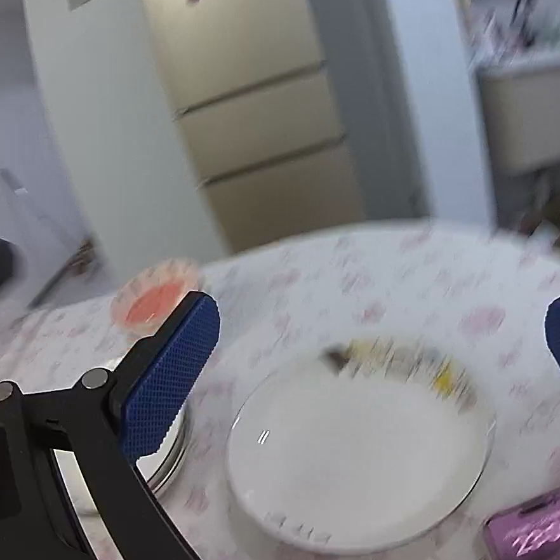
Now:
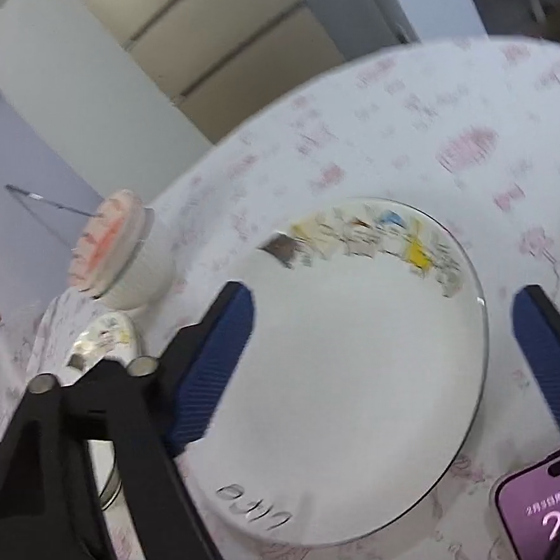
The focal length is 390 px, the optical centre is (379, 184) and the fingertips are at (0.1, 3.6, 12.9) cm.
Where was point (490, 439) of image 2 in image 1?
[480, 498]
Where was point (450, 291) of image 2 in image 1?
[463, 411]
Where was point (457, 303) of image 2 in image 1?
[468, 419]
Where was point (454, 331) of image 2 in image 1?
[464, 436]
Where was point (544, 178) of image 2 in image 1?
[533, 351]
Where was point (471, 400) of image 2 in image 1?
[473, 476]
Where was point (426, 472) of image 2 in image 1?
[433, 515]
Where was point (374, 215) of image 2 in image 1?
[418, 349]
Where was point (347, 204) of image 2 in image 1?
[398, 339]
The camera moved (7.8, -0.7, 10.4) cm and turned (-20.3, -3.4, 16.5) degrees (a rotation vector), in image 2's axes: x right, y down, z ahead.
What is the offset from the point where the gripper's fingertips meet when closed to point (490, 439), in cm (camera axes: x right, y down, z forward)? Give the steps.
Match in image 1: (480, 498)
Lens distortion: too large to triangulate
Depth by eye ≈ 13.8 cm
Right of the camera ≈ 4.8 cm
Down from the camera ≈ 11.0 cm
From the fingertips = (right, down, depth) - fingertips = (4.8, 11.0, 13.8) - (0.1, 3.6, 12.9) = (4.7, 7.4, 0.9) cm
Between the fingers? no
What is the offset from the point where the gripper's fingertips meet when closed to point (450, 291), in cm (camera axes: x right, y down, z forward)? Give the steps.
Match in image 1: (463, 411)
Lens distortion: too large to triangulate
Depth by eye ≈ 19.0 cm
Right of the camera ≈ 3.6 cm
Down from the camera ≈ 5.4 cm
From the fingertips = (right, down, depth) - fingertips = (3.6, 5.4, 19.0) - (0.1, 3.6, 12.9) = (3.5, 1.8, 6.1) cm
Between the fingers? no
